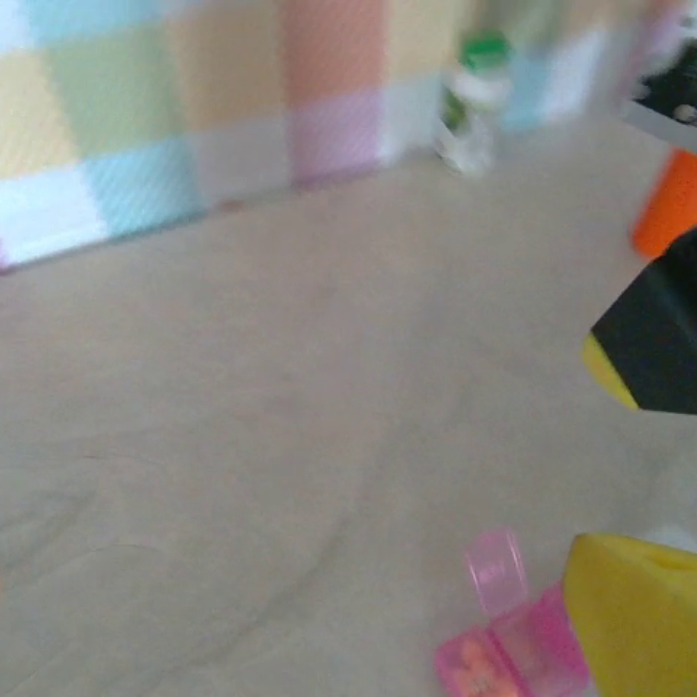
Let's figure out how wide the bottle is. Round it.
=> 5 centimetres
